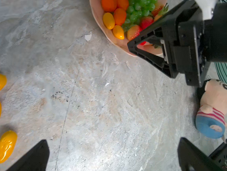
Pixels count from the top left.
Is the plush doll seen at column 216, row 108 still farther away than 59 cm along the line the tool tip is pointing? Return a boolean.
False
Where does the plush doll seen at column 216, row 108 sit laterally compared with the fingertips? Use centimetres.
31.5 cm to the right.
